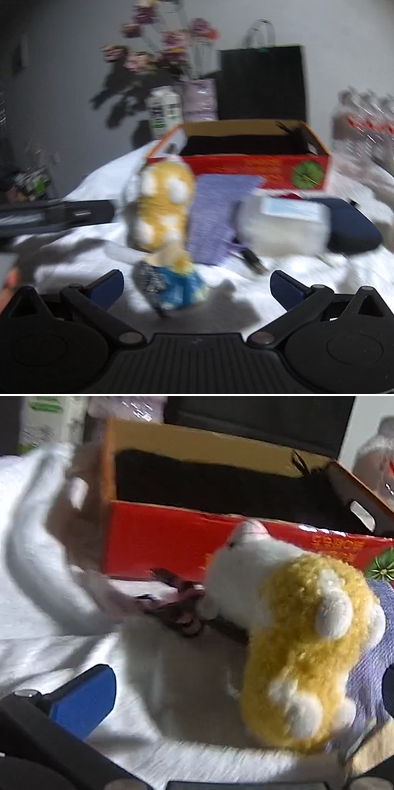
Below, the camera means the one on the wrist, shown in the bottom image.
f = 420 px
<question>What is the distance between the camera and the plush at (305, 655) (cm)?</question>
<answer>I'd estimate 19 centimetres.</answer>
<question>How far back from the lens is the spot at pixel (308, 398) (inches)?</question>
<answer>It's roughly 21 inches from the lens.</answer>
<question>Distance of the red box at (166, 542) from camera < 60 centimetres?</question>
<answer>yep</answer>
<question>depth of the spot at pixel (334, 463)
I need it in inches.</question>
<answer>Roughly 22 inches from the viewpoint.</answer>
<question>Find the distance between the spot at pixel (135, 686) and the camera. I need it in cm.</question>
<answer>Close to 22 centimetres.</answer>
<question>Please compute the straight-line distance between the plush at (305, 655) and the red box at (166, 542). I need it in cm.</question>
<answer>Somewhere around 15 centimetres.</answer>
